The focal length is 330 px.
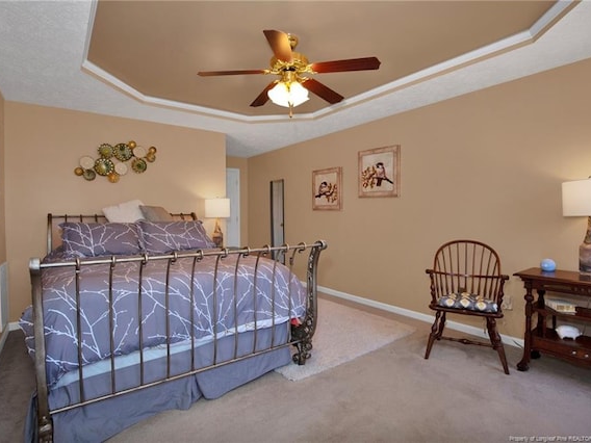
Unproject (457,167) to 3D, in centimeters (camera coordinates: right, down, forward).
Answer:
(167, -55, 349)

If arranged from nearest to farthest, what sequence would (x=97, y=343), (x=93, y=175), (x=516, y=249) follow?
(x=97, y=343)
(x=516, y=249)
(x=93, y=175)

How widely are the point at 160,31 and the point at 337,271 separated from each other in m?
3.60

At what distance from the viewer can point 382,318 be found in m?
3.75

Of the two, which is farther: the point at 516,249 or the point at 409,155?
the point at 409,155

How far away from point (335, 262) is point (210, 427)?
3279mm

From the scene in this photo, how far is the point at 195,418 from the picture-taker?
1.93 meters

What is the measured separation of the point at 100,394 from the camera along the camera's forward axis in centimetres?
180

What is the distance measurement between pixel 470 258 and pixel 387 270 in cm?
103

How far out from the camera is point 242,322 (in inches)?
89.2

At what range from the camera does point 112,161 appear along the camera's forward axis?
4.04m

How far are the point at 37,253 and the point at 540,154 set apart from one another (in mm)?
5024

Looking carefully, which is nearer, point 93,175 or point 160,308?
point 160,308

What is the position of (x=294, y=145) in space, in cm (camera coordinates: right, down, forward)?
(-1, -127, 556)

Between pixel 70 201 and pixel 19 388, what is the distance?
2176mm

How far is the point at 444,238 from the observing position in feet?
11.9

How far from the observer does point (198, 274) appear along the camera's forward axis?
2.14 m

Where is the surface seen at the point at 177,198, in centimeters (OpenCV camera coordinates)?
(-162, -32, 455)

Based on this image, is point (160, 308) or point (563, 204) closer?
point (160, 308)

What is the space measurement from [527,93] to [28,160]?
16.2 ft

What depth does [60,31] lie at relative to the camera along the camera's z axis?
219 cm

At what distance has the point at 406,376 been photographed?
2442mm

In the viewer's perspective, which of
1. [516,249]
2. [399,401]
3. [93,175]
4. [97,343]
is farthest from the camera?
[93,175]
